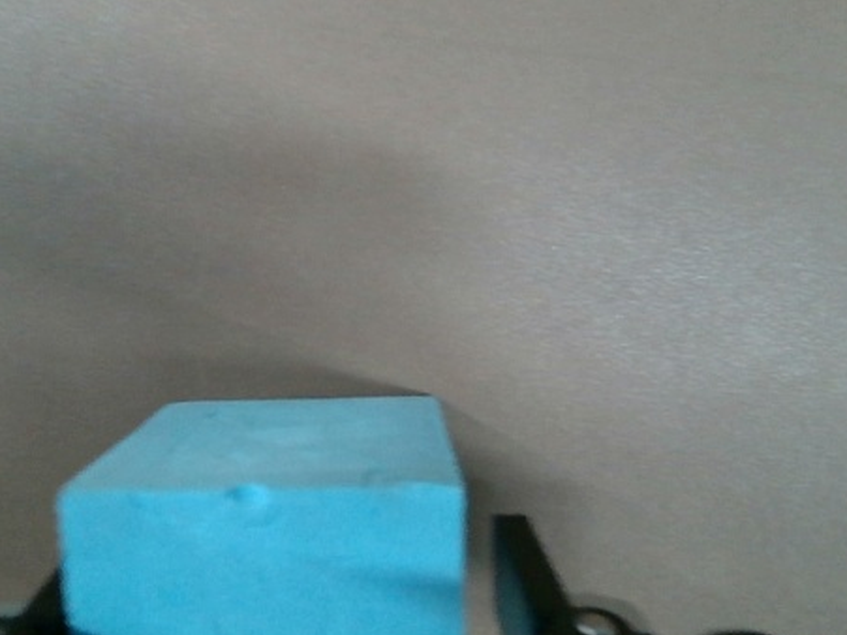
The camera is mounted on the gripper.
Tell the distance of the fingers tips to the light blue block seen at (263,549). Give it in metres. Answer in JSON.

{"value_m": 0.062}

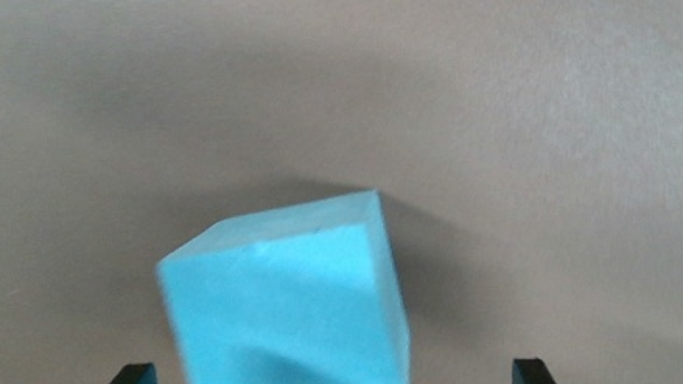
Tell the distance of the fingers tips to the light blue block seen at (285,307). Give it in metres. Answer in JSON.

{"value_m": 0.023}

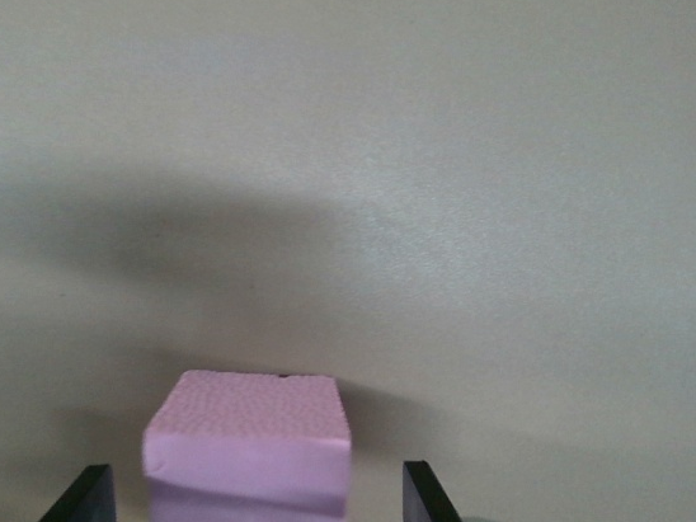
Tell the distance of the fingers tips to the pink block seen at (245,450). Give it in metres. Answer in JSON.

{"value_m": 0.028}

